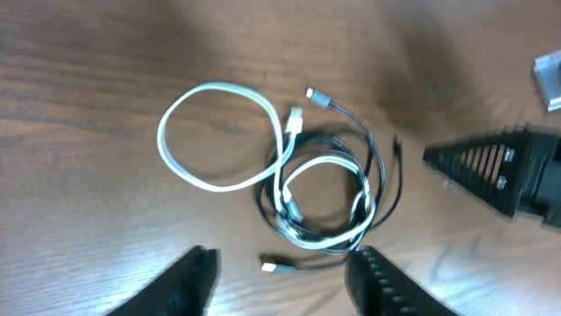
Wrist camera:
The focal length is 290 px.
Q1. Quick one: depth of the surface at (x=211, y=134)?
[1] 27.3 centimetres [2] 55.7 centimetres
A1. [1] 27.3 centimetres

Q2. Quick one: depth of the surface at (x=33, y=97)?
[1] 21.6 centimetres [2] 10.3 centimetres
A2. [1] 21.6 centimetres

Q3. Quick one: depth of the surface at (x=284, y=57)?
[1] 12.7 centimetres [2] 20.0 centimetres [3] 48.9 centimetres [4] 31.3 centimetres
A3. [4] 31.3 centimetres

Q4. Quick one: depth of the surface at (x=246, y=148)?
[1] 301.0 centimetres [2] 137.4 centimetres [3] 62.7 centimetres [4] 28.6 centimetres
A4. [4] 28.6 centimetres

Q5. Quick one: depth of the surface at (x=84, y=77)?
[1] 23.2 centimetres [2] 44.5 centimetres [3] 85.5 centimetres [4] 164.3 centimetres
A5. [1] 23.2 centimetres

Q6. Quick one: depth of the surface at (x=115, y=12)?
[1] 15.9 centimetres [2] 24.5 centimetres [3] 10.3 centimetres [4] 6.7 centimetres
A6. [2] 24.5 centimetres

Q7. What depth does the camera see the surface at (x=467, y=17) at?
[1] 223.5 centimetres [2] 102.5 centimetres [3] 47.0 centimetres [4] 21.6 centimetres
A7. [3] 47.0 centimetres

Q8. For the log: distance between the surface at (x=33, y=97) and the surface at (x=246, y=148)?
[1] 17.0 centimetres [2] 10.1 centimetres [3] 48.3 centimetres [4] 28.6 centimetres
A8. [1] 17.0 centimetres

